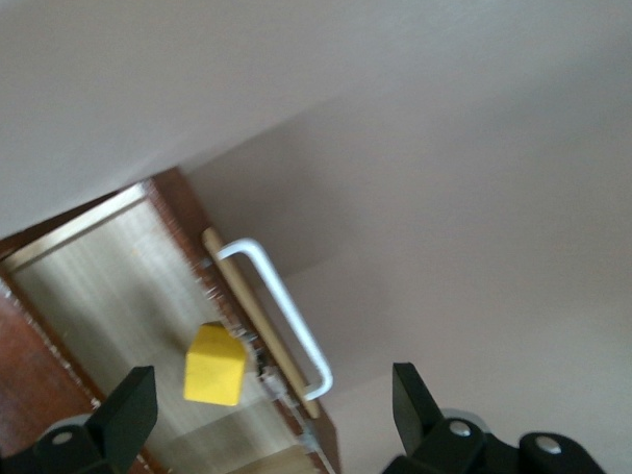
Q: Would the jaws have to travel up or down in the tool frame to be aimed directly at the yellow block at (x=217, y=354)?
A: down
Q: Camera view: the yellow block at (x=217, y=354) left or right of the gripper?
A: left
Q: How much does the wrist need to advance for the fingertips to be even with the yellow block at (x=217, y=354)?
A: ~0.172 metres
